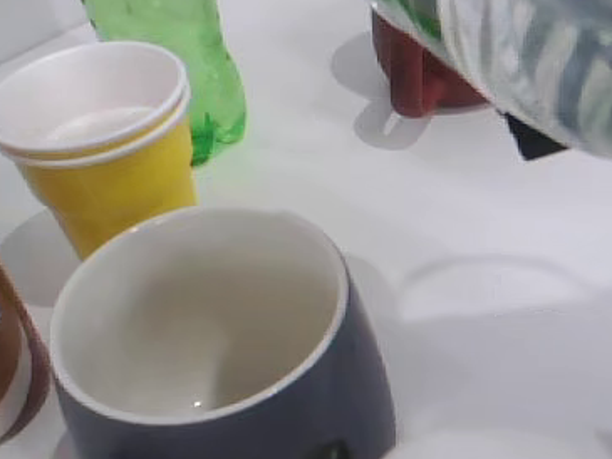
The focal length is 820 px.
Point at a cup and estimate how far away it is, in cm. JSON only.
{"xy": [84, 146], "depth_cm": 27.2}
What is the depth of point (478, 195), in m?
0.36
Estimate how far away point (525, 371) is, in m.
0.29
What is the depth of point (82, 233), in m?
0.31
